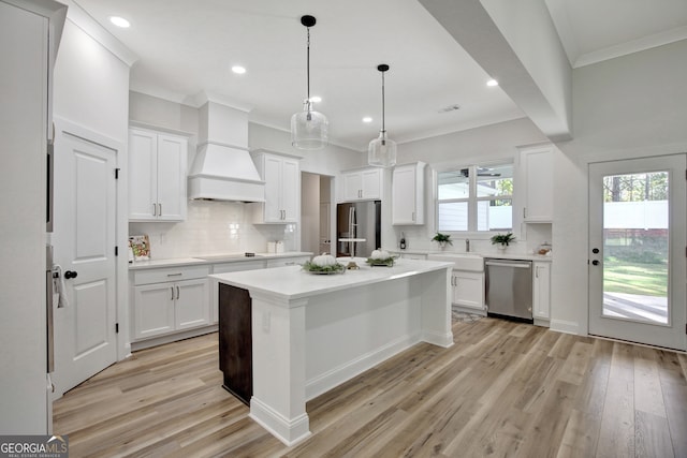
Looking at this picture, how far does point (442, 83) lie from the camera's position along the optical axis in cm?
390

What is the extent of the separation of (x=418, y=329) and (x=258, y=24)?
3.39 metres

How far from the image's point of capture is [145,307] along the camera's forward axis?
137 inches

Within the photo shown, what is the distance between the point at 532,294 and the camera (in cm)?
438

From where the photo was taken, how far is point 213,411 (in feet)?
7.64

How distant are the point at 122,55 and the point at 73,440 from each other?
3206mm

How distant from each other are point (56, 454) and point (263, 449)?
3.21 ft

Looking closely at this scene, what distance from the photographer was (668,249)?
3.42 meters

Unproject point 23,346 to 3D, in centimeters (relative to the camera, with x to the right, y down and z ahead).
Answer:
(-120, 44, 123)

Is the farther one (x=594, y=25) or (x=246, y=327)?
(x=594, y=25)

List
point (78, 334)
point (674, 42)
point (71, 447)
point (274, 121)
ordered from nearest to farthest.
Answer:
point (71, 447) < point (78, 334) < point (674, 42) < point (274, 121)

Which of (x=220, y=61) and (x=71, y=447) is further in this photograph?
(x=220, y=61)

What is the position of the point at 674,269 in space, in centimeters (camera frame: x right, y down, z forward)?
(341, 42, 338)

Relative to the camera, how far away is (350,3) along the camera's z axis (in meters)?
2.51

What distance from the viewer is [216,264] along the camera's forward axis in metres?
3.97

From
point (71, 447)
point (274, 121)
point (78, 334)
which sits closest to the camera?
point (71, 447)

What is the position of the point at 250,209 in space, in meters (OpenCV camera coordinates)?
(-1.42, -0.30, 5.02)

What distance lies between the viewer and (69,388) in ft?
8.52

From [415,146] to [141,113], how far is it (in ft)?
14.3

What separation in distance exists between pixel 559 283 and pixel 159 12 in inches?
199

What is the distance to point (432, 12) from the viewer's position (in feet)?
5.66

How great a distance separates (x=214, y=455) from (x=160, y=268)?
227 centimetres

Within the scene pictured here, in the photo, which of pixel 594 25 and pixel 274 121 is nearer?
pixel 594 25
